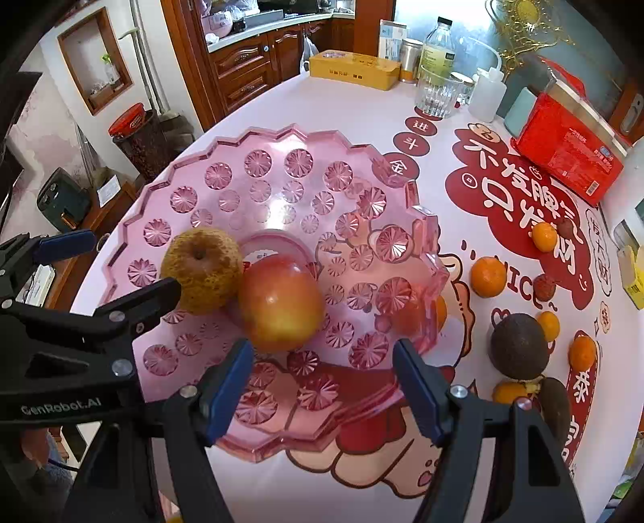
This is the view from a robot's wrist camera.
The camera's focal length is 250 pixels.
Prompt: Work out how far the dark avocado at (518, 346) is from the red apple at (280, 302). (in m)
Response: 0.194 m

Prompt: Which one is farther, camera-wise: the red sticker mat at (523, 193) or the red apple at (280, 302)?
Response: The red sticker mat

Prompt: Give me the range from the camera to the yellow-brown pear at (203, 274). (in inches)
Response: 6.3 in

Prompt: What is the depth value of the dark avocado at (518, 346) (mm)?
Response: 150 mm

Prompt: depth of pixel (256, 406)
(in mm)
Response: 143 mm

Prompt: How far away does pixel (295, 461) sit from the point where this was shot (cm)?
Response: 16.4 cm

